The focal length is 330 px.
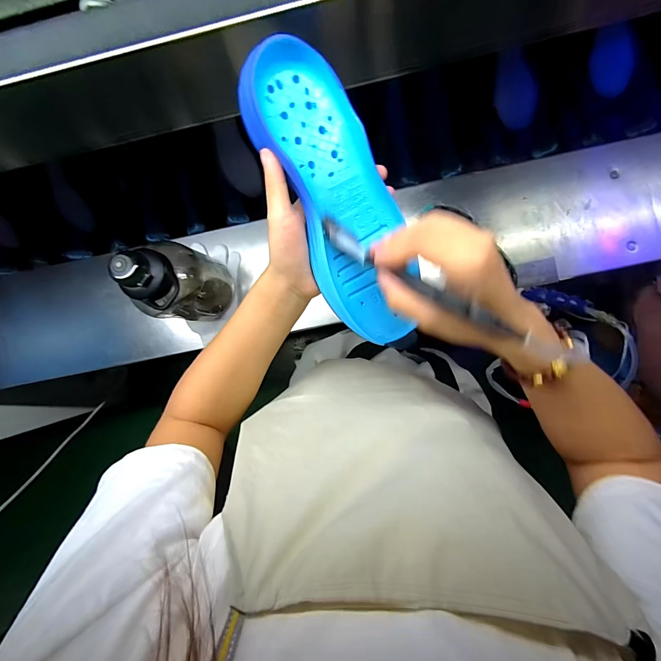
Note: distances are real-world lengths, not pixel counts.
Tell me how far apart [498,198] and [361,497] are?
25.18 inches

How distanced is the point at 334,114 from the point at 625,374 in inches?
19.88

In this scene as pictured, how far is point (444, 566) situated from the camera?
158mm

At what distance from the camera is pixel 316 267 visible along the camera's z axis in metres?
0.279

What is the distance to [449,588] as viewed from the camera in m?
0.153

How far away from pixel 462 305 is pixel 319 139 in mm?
183

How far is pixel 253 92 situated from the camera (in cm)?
23.1

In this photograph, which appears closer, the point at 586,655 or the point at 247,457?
the point at 586,655

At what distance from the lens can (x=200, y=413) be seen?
0.316m

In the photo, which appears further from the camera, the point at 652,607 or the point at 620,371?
the point at 620,371

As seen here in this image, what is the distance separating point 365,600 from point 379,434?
106 mm

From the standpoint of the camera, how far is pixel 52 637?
146mm

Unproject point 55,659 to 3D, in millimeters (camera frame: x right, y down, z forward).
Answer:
(-109, 131, 140)

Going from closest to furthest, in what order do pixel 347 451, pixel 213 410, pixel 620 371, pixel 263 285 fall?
1. pixel 347 451
2. pixel 263 285
3. pixel 213 410
4. pixel 620 371

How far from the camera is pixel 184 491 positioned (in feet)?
0.769

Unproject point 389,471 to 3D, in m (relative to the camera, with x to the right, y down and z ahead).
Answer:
(0.038, 0.090, 0.210)

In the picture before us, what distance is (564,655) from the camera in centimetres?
13.9

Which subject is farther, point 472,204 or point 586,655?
point 472,204

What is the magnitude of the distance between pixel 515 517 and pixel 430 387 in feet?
0.504

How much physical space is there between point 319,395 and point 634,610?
243 mm

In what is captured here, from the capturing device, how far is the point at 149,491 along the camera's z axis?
229 millimetres

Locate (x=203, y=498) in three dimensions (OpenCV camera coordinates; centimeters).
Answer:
(-9.1, 12.0, 24.5)

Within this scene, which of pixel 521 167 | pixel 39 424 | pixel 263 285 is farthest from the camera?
pixel 39 424
